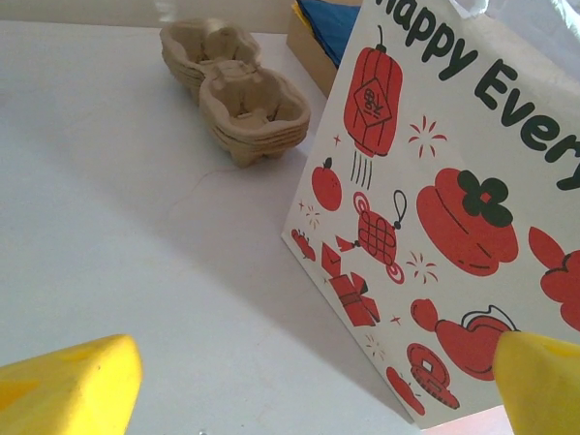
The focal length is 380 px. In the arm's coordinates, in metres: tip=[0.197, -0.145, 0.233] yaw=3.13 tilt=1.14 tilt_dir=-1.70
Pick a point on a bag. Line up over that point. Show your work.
Bag: at (465, 173)
Going straight down, the gripper lands: below the image
Offset right in the image ≈ 0.077 m
Offset up in the image ≈ 0.094 m
Image right, in the arm's axes = (cos(yaw), sin(yaw)) = (cos(3.13), sin(3.13)) = (-1.000, 0.012)
Image up, in the arm's axes = (-sin(yaw), cos(yaw)) = (-0.012, -1.000)
Move = offset right · image right + offset up · image up = 0.077 · (-1.000, 0.012) + 0.094 · (-0.012, -1.000) = (-0.078, -0.093) m
New position = tip + move = (0.197, -0.145) + (-0.078, -0.093) = (0.119, -0.238) m
Distance to move = √((-0.078)² + (-0.093)²) = 0.121 m
Lined up before the move (within 0.02 m)? 0.121 ≥ 0.02, so no
